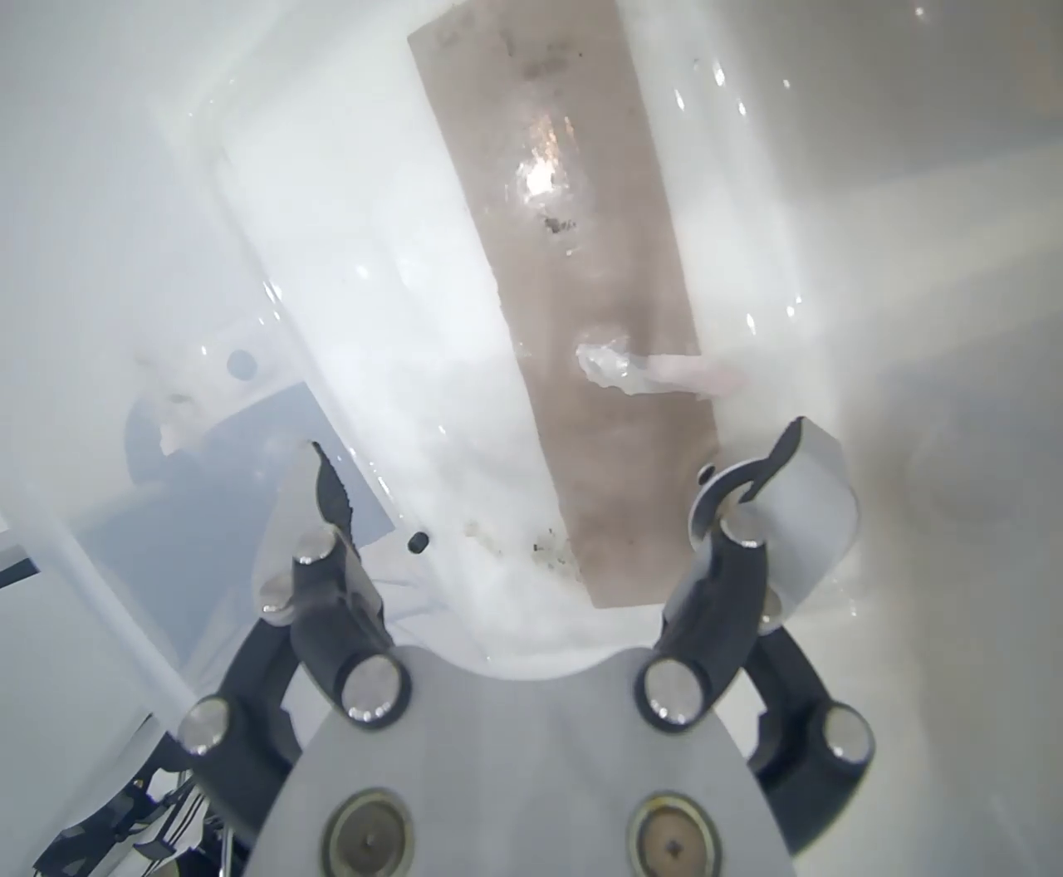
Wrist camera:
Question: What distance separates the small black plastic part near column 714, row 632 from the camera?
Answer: About 67 mm.

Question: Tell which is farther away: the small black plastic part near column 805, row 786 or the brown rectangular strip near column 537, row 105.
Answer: The brown rectangular strip.

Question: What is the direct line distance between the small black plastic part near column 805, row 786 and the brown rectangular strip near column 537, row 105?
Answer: About 162 mm.

